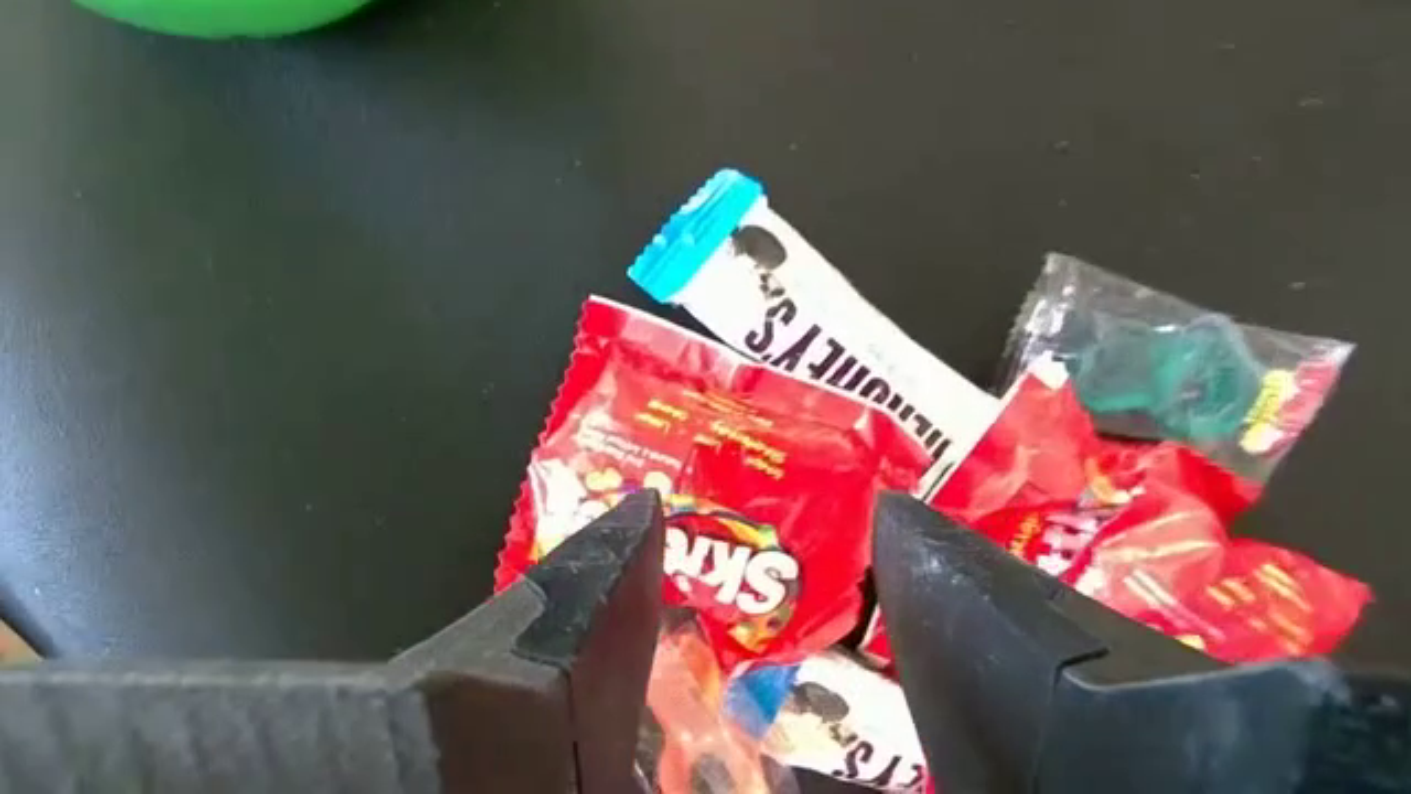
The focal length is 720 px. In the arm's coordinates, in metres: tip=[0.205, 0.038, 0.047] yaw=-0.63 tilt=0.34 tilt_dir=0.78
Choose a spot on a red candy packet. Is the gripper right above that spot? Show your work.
Red candy packet: at (766, 455)
Going straight down, the gripper lands at: (748, 491)
Error right in the picture ≈ 0.003 m
Error up in the picture ≈ 0.007 m
Picture right, in the arm's axes = (cos(yaw), sin(yaw)) = (cos(-0.63), sin(-0.63)) = (0.808, -0.589)
Picture up, in the arm's axes = (-sin(yaw), cos(yaw)) = (0.589, 0.808)
Move = error right × picture right + error up × picture up = 0.003 × (0.808, -0.589) + 0.007 × (0.589, 0.808) = (0.007, 0.004) m
New position = tip + move = (0.205, 0.038) + (0.007, 0.004) = (0.212, 0.042) m
Length of the move = √(0.007² + 0.004²) = 0.008 m
Lined up (within 0.02 m)? 0.008 < 0.02, so yes
